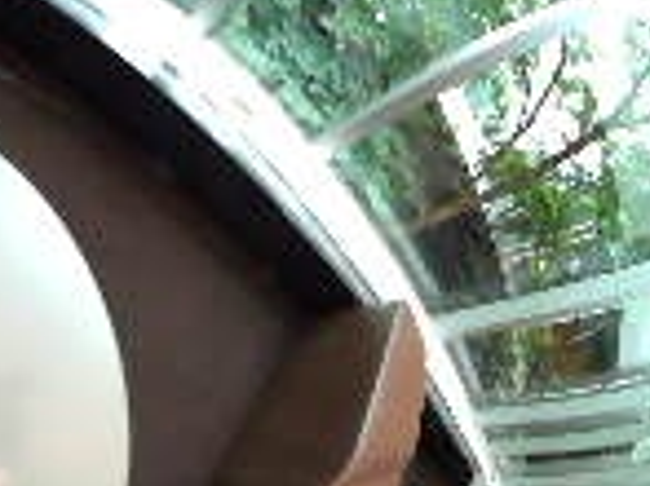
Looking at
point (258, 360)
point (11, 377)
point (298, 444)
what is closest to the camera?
point (11, 377)

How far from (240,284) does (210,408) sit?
47.1 centimetres

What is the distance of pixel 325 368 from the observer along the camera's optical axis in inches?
41.69

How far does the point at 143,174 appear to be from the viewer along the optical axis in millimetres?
1050

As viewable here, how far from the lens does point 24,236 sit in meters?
0.313

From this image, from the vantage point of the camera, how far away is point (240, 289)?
1206 mm

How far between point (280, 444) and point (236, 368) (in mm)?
311

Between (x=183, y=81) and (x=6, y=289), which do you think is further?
(x=183, y=81)

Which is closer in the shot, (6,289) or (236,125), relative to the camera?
(6,289)

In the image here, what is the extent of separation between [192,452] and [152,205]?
0.829m

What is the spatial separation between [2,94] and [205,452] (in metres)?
1.381

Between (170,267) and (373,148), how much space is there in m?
0.924

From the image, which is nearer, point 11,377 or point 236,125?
point 11,377

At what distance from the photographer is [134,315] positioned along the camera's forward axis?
2.733 feet

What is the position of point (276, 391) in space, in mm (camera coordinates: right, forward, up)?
(-145, 1089, -509)

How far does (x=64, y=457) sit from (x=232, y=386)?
79.3 centimetres

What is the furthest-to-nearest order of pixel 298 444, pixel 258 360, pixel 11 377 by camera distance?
pixel 258 360, pixel 298 444, pixel 11 377

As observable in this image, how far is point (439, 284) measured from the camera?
5.819ft

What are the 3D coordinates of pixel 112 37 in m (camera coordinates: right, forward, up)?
(-0.563, 0.806, 0.668)

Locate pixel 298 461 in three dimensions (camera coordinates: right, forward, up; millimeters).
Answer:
(-31, 778, -569)

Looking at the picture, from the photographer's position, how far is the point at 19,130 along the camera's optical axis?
2.407 feet

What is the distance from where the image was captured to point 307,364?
1.133 meters

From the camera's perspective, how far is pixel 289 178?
1174 mm
